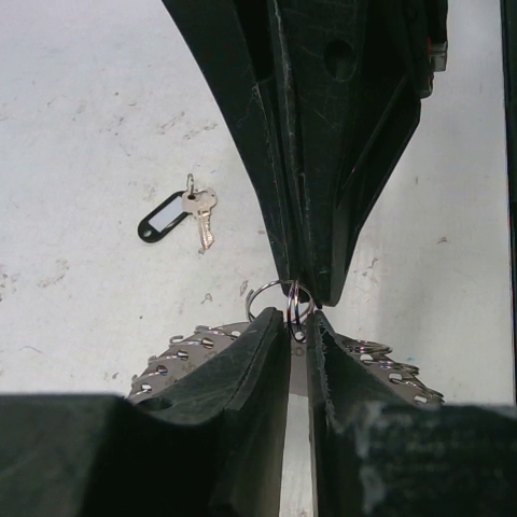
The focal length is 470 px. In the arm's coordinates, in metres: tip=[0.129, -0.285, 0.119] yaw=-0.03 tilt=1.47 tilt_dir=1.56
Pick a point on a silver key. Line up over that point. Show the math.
Silver key: pixel (197, 204)
Going straight down, the gripper lands at: (343, 412)
Offset right in the picture ≈ -0.101 m
Offset up in the picture ≈ 0.151 m
Picture right, in the arm's axes = (cos(yaw), sin(yaw)) = (cos(-0.03), sin(-0.03)) = (1.000, -0.030)
Picture up, in the arm's axes = (-sin(yaw), cos(yaw)) = (0.030, 1.000)
Move = offset right · picture right + offset up · picture up = -0.101 · (1.000, -0.030) + 0.151 · (0.030, 1.000) = (-0.096, 0.154) m
Target = tip + move = (0.129, -0.285) + (-0.096, 0.154) = (0.033, -0.131) m
Distance to move = √((-0.096)² + 0.154²) = 0.181 m
Lined up before the move (within 0.02 m)? 0.181 ≥ 0.02, so no
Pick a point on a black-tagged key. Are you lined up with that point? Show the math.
Black-tagged key: pixel (169, 214)
Going straight down, the gripper lands at: (343, 412)
Offset right in the picture ≈ -0.121 m
Offset up in the picture ≈ 0.143 m
Picture right, in the arm's axes = (cos(yaw), sin(yaw)) = (cos(-0.03), sin(-0.03)) = (1.000, -0.030)
Picture up, in the arm's axes = (-sin(yaw), cos(yaw)) = (0.030, 1.000)
Move = offset right · picture right + offset up · picture up = -0.121 · (1.000, -0.030) + 0.143 · (0.030, 1.000) = (-0.117, 0.147) m
Target = tip + move = (0.129, -0.285) + (-0.117, 0.147) = (0.012, -0.138) m
Distance to move = √((-0.117)² + 0.147²) = 0.188 m
Lined up (within 0.02 m)? 0.188 ≥ 0.02, so no
